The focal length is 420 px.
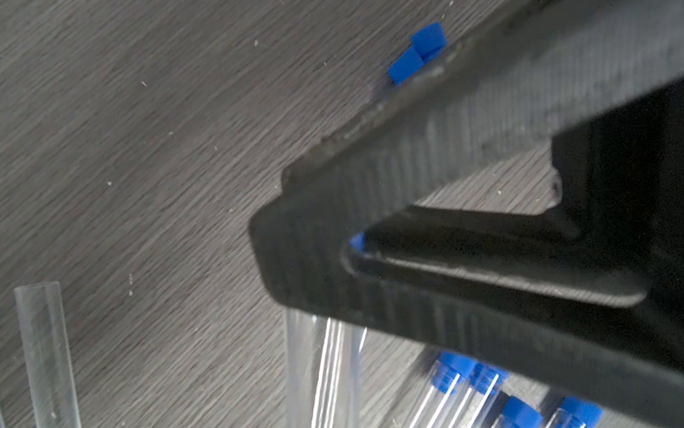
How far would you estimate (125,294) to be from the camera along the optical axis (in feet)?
0.56

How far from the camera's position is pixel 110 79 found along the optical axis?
187 millimetres

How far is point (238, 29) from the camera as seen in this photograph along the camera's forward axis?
20.3 centimetres

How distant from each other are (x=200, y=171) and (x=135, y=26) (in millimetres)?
68

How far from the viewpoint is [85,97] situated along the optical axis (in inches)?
7.20

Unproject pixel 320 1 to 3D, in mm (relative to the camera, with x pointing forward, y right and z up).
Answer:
(215, -12, 94)

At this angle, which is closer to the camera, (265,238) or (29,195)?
(265,238)

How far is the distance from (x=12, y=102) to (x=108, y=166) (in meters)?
0.05

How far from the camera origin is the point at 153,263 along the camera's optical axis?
176 mm

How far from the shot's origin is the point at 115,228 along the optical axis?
176 millimetres

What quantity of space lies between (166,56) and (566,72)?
0.18 metres

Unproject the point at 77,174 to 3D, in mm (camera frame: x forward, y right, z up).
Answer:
(176, -116, 16)

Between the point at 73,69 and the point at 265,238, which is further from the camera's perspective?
the point at 73,69

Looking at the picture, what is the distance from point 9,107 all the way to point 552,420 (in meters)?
0.28

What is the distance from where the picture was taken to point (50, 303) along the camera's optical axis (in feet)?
0.53

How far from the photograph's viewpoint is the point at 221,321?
0.18 meters

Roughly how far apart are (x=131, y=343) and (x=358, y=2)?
18.4cm

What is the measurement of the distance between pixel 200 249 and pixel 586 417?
19.4 centimetres

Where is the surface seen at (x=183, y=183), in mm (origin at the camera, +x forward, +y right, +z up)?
(185, -72, 12)

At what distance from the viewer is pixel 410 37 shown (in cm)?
21.0
